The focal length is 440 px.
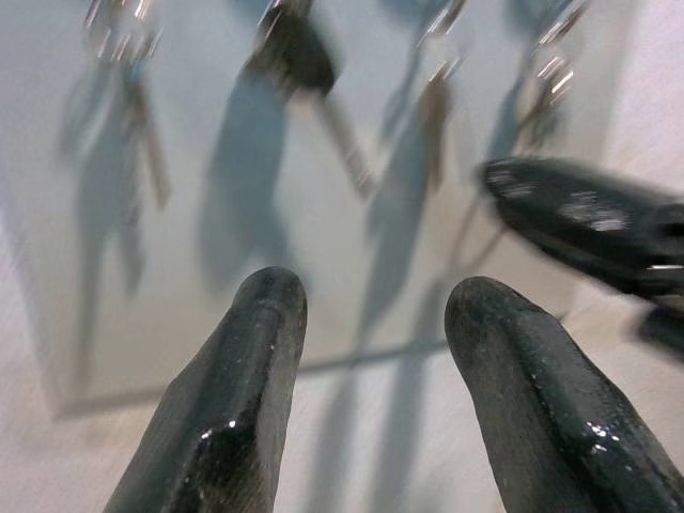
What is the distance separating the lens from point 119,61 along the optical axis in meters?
0.15

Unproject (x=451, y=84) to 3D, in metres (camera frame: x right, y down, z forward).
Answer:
(0.049, -0.078, 0.199)

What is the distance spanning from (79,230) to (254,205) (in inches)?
2.59

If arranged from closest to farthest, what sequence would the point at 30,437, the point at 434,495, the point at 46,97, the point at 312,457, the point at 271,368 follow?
the point at 271,368 → the point at 46,97 → the point at 30,437 → the point at 312,457 → the point at 434,495

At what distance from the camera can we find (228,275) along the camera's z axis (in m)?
0.19

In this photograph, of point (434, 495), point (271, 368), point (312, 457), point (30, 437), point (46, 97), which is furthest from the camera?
point (434, 495)

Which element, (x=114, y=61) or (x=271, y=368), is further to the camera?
(x=114, y=61)

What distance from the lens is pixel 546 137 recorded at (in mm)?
231

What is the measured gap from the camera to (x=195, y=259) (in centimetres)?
18.0

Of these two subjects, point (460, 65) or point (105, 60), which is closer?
point (105, 60)

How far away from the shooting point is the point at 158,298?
181mm

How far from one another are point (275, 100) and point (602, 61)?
18.0 centimetres

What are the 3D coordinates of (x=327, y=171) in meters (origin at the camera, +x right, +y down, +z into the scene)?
(-0.008, -0.036, 0.190)

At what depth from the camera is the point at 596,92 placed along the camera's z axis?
0.24m

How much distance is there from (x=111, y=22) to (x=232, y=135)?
5.2 cm

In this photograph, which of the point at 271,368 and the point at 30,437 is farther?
the point at 30,437

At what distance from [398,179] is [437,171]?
22 millimetres

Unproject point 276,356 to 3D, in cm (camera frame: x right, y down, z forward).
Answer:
(-1.1, 1.6, 7.0)

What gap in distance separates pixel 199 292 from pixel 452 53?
0.501ft

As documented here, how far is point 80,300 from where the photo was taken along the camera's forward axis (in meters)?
0.17

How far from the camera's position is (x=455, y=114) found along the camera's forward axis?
205 mm

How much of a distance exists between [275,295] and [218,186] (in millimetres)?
103

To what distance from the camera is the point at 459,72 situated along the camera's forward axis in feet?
0.65
